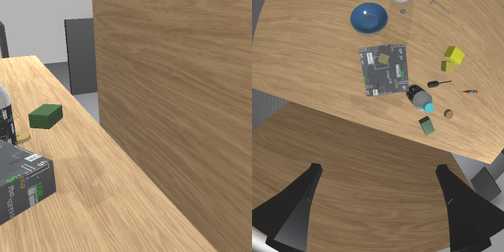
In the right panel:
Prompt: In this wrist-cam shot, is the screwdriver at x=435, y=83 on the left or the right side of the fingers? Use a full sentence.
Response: In the photo, the screwdriver at x=435, y=83 is found to the right of the gripper.

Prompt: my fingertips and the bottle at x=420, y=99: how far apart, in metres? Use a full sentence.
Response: Measured at the fingertips, my distance to the bottle at x=420, y=99 is 0.31 m.

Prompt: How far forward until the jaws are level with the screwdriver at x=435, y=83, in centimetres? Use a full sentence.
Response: Projected onto the approach axis, the distance from the fingertips to the screwdriver at x=435, y=83 comes to 39 cm.

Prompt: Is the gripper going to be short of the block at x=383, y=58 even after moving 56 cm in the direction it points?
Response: no

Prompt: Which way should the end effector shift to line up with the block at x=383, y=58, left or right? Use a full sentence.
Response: Relative to my fingers, the block at x=383, y=58 is on my right.

